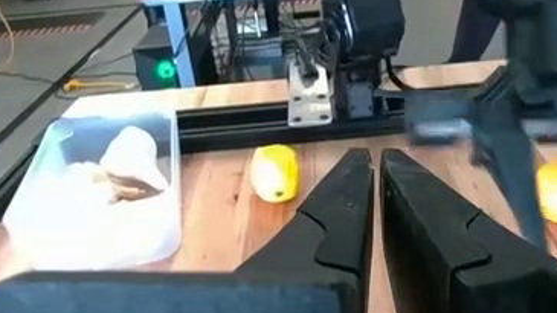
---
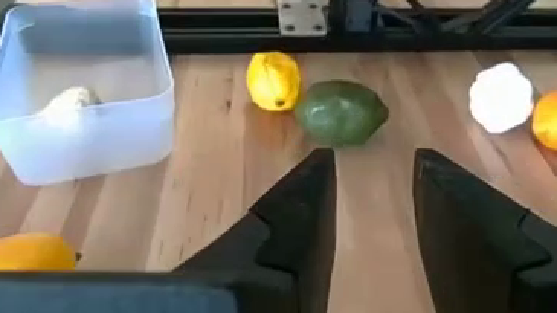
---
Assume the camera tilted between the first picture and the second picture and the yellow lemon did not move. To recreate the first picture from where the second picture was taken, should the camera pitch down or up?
up

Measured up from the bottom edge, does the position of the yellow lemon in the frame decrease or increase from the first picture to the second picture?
increase

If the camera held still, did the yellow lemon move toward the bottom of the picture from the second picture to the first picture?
yes

